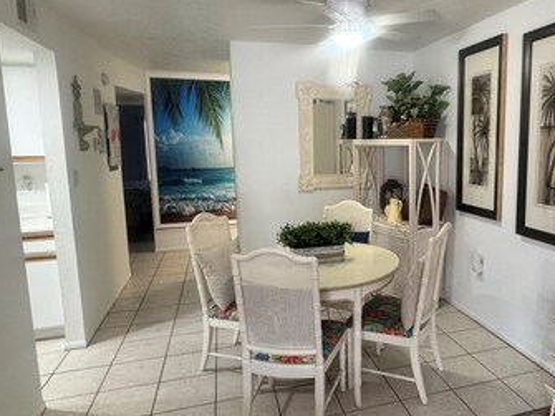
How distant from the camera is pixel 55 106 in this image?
3109 millimetres

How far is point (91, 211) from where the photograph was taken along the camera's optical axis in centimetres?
371

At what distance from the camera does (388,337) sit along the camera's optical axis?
7.47 ft

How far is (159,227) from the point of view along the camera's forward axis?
6.06 metres

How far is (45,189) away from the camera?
3806 millimetres

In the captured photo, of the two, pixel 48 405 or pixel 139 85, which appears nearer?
pixel 48 405

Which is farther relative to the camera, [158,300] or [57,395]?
[158,300]

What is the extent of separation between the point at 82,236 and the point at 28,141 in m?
0.90

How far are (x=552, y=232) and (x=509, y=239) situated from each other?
45cm

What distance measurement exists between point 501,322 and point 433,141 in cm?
144

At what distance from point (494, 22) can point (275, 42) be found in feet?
5.85

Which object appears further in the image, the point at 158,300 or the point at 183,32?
the point at 158,300

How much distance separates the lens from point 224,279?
266 cm

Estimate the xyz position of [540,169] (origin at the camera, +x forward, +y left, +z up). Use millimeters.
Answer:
(2321, -1591, 229)

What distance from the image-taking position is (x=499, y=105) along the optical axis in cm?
267

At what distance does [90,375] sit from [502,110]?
3.17 metres

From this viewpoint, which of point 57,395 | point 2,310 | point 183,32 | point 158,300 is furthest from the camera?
point 158,300

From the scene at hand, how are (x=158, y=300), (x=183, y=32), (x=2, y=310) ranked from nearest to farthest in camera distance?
(x=2, y=310) < (x=183, y=32) < (x=158, y=300)

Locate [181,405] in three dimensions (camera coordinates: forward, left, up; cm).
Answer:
(255, 49, -110)

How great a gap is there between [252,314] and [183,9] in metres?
2.01

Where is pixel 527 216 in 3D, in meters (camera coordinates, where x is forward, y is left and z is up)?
(2.45, -1.59, -0.05)

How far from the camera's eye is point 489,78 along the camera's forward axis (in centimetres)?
279

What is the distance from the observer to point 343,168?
3.96 metres
